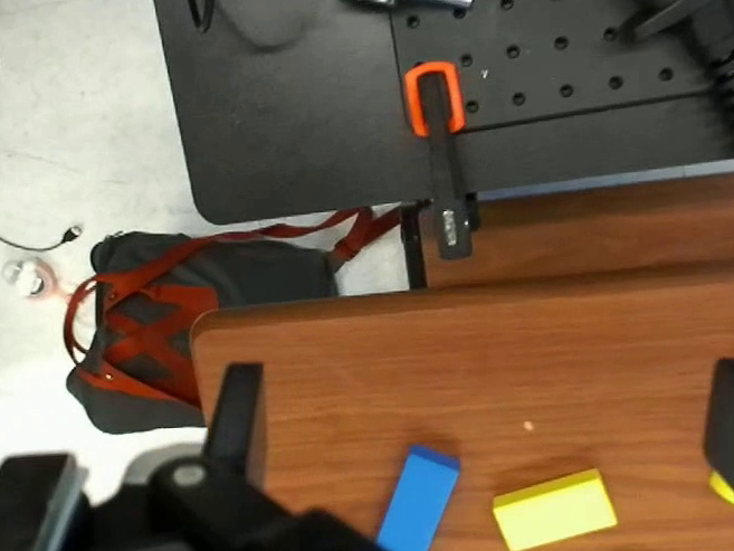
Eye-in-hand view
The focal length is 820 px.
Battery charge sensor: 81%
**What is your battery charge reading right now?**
My battery charge reads 81%.

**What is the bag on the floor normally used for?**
Carrying belongings

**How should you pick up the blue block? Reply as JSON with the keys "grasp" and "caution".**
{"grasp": "Align the fingers with its two long sides and close them gently around the middle", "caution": "Avoid pressing down into the table or knocking nearby objects"}

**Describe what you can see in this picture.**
Seen from above, a wood-grain table with coloured blocks stands beside a black surface with a clamp on its edge, and a dark bag with reddish straps lies on the pale floor.

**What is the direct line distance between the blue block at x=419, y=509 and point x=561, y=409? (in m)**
0.102 meters

